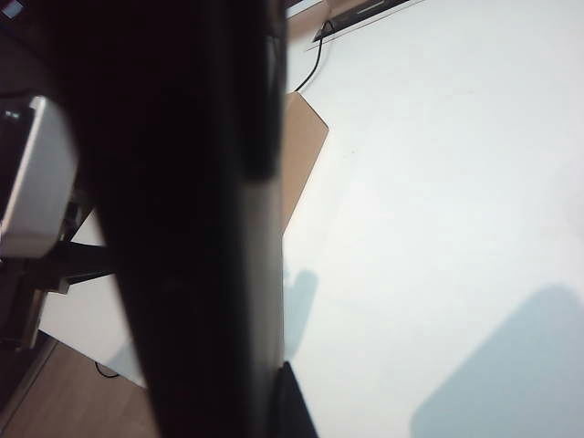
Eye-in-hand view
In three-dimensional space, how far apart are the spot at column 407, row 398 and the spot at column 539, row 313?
10 centimeters

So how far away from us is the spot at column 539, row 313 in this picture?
25 centimeters

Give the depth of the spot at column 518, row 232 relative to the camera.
28 centimeters

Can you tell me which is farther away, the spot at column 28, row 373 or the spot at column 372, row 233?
the spot at column 28, row 373

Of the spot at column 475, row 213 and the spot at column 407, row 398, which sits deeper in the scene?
the spot at column 475, row 213

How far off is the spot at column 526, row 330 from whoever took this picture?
25 centimeters

